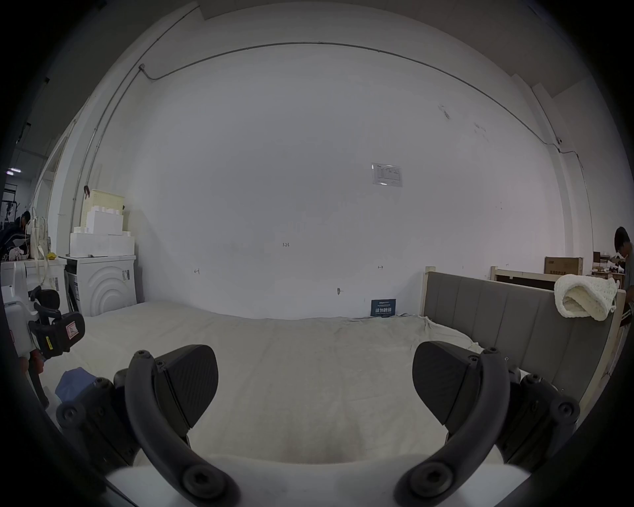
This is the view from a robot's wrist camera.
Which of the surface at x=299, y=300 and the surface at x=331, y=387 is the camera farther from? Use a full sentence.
Of the surface at x=299, y=300 and the surface at x=331, y=387, the one sitting further away is the surface at x=299, y=300.

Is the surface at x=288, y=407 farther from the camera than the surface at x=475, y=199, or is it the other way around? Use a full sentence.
Out of the surface at x=288, y=407 and the surface at x=475, y=199, the one further from the camera is the surface at x=475, y=199.

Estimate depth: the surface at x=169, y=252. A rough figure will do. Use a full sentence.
The image puts the surface at x=169, y=252 at a depth of 113 centimeters.

